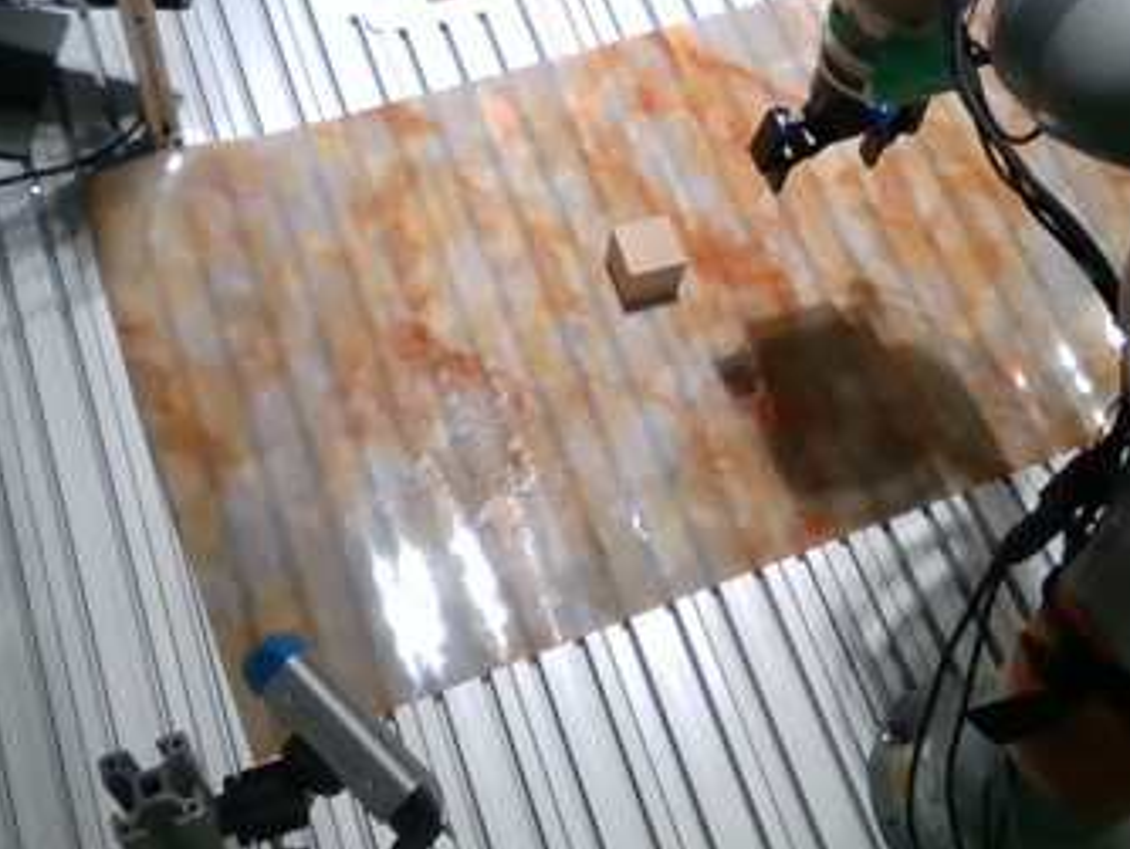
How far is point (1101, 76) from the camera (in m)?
0.83
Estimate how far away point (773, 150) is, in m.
1.25
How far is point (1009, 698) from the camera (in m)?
0.97
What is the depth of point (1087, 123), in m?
0.85
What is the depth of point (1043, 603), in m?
0.96
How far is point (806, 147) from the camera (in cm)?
126.5
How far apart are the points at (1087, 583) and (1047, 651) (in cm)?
5.3
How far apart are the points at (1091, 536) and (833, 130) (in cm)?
44.1
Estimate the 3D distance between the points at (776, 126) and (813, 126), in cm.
3.1
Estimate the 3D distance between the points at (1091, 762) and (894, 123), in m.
0.58
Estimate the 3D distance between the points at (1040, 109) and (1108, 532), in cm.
25.5
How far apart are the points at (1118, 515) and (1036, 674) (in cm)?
12.1
